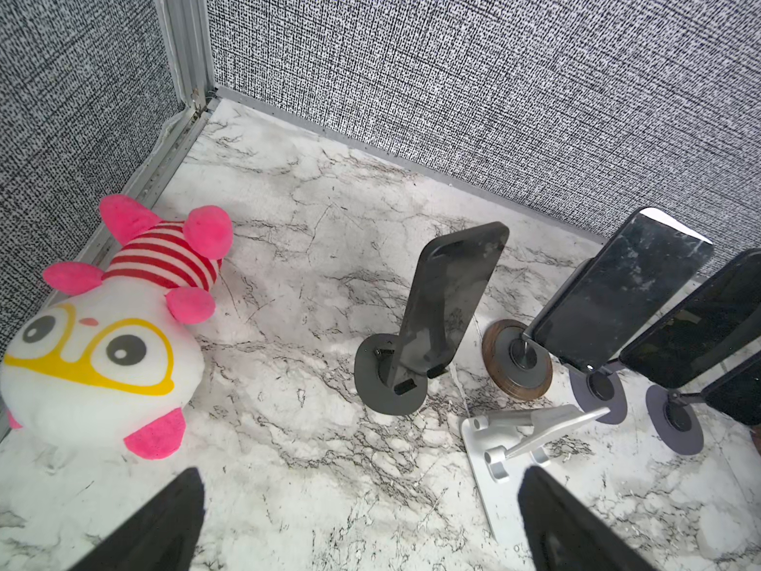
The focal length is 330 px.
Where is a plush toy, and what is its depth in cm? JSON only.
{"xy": [101, 372], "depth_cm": 21.1}
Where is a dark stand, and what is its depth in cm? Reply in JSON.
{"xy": [397, 362], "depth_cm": 25.7}
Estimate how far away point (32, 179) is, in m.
0.293
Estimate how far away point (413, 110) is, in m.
0.473
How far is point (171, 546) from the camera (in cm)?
7.9
